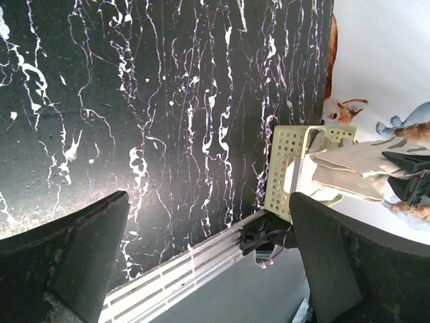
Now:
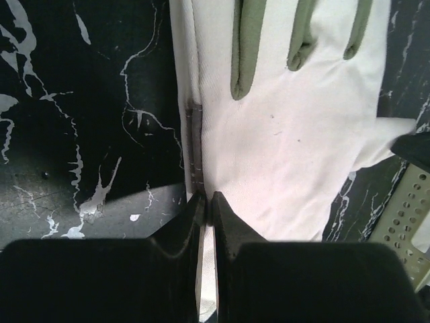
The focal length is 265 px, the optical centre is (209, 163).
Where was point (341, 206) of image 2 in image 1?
[226, 169]
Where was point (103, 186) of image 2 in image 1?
[75, 143]
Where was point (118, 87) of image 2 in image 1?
[77, 100]
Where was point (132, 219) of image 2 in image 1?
[90, 162]
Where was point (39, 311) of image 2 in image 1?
on the gripper
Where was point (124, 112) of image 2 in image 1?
[81, 110]
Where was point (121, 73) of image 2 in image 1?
[78, 94]
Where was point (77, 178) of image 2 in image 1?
[63, 139]
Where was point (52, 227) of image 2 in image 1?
[53, 162]
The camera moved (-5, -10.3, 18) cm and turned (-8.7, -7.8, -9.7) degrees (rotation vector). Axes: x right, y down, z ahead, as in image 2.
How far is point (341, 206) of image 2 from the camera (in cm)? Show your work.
Same point in image 1: (226, 169)
Lens distortion: small
With the camera's turn undone = (226, 169) rotated by (8.7, 7.8, 9.7) degrees = (265, 134)
Shift in x = 265 - 341 = -76 px
Pixels from centre = 265 - 209 = 56 px
Depth = (focal length · move right - pixels from centre · move ahead) / shift = (265 · (-5) - 56 · 18) / (-76) = (-1325 - 1008) / (-76) = -2333 / (-76) = 30.7 cm
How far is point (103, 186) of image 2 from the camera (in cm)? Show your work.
Same point in image 1: (75, 143)
Lens distortion: small
With the camera's turn undone = (75, 143) rotated by (8.7, 7.8, 9.7) degrees = (123, 85)
Shift in y = 85 - 186 = -101 px
Pixels from centre = 85 - 163 = -78 px
Depth = (focal length · move down - pixels from centre · move ahead) / shift = (265 · (-10.3) - (-78) · 18) / (-101) = (-2729.5 - (-1404)) / (-101) = -1325.5 / (-101) = 13.1 cm
